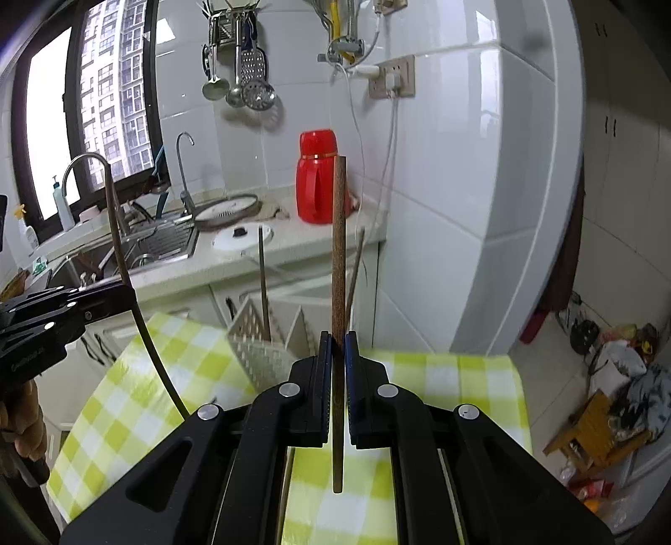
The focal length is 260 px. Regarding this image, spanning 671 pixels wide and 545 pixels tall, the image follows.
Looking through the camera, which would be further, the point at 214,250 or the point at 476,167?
the point at 214,250

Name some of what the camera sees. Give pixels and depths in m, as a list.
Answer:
- white perforated plastic utensil holder [260, 352]: 0.287 m

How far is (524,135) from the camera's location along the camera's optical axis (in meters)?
0.27

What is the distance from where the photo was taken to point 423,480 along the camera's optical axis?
0.143 ft

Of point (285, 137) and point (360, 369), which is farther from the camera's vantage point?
point (285, 137)

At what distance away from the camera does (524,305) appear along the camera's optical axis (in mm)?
476

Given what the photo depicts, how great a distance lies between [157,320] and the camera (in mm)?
513

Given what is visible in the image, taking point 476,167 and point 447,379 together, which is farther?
point 447,379

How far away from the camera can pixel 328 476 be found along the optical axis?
26.3cm

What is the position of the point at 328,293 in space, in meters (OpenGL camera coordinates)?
(-0.024, -0.045, -0.702)

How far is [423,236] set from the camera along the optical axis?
0.50m

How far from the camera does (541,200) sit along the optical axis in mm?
361

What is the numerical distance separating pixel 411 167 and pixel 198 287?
1.786 ft

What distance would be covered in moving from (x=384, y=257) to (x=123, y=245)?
3.029ft

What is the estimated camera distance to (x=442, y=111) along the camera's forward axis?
33.5cm

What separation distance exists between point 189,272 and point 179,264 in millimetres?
64

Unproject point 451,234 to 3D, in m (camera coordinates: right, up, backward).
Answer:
(0.200, 0.075, -0.415)

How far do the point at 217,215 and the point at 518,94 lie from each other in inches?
29.42
